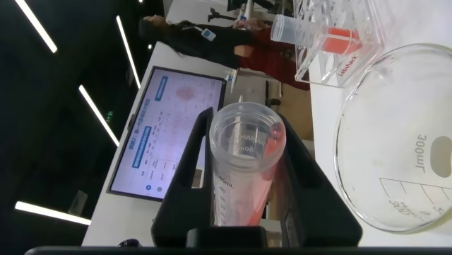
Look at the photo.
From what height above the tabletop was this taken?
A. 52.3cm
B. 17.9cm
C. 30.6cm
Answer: B
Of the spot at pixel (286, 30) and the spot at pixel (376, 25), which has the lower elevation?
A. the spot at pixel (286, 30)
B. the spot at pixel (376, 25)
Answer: B
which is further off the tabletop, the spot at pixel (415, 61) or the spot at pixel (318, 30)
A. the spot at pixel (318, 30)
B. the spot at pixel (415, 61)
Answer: B
